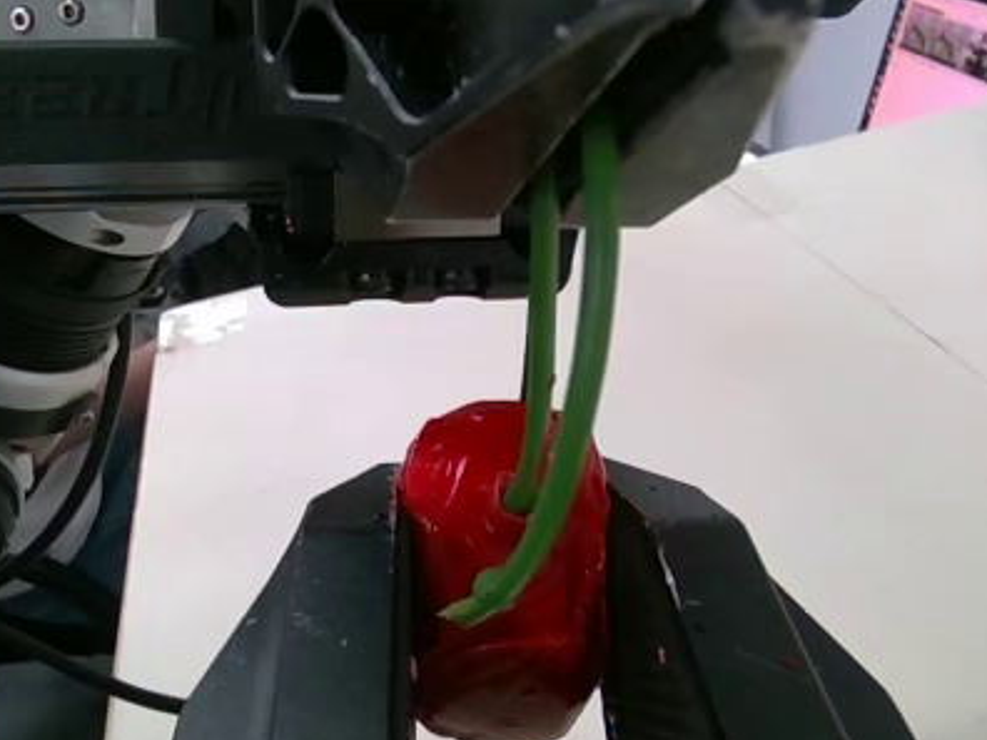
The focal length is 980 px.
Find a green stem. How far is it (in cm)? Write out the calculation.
Position in the image: (547, 213)
Edges: (522, 514), (553, 182)
Size in the image = sqrt((553 - 522)^2 + (514 - 182)^2) = 333 px
Real size ≈ 2.6 cm
Distance from the camera = focal length * real size / size in the image = 980 * 2.6 / 333 = 7.7 cm
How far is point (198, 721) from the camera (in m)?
0.064
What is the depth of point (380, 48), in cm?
7.0
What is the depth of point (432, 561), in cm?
7.8
